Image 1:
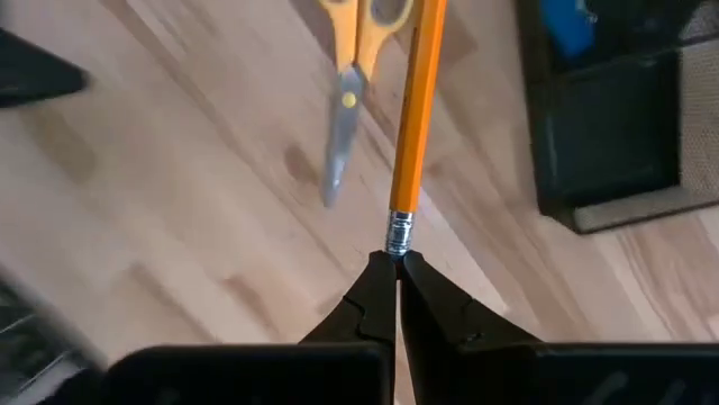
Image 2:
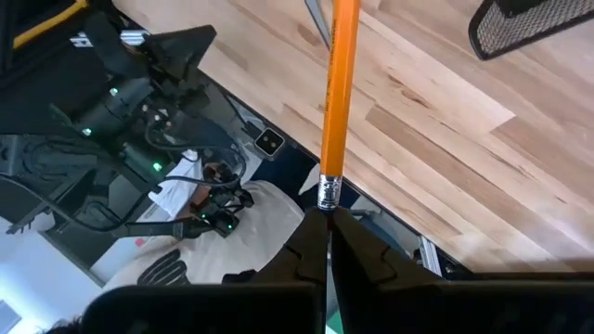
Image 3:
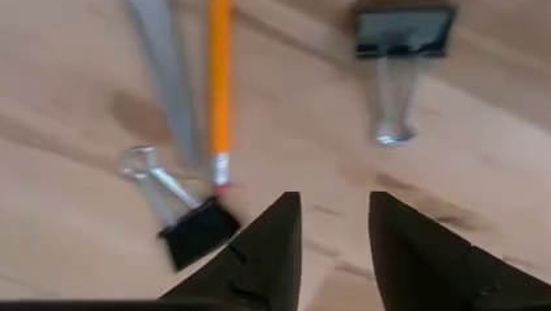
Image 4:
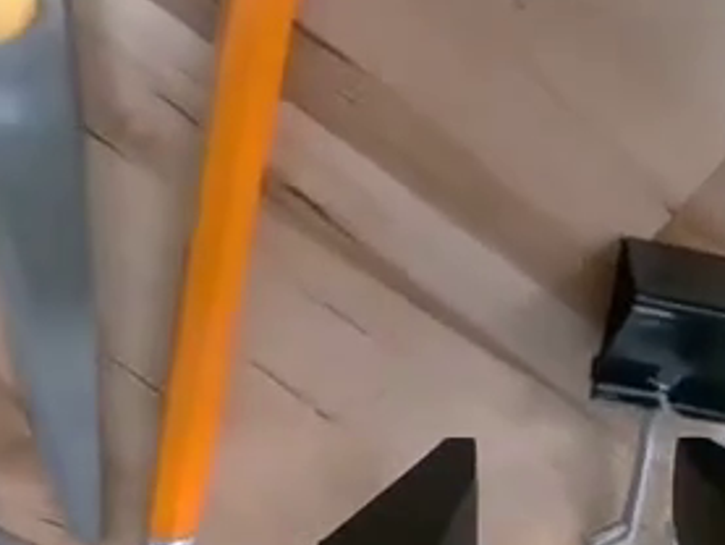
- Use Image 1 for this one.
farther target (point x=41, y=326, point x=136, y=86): Point x=41, y=326
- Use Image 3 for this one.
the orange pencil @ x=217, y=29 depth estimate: 15.1 cm
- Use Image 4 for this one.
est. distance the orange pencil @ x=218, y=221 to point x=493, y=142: 3.4 cm
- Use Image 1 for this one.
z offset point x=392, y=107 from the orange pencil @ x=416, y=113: 16.4 cm
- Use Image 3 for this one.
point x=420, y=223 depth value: 8.4 cm
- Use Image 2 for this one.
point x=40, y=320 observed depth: 262.2 cm
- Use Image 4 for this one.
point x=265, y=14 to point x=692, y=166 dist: 5.2 cm
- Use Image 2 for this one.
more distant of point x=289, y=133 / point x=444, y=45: Point x=289, y=133
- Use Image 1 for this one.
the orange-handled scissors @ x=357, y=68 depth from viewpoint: 25.0 cm
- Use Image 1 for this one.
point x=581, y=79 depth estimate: 25.8 cm
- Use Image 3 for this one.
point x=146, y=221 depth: 19.4 cm
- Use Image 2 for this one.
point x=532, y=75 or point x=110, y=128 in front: Point x=532, y=75
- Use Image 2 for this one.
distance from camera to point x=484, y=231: 39.8 cm
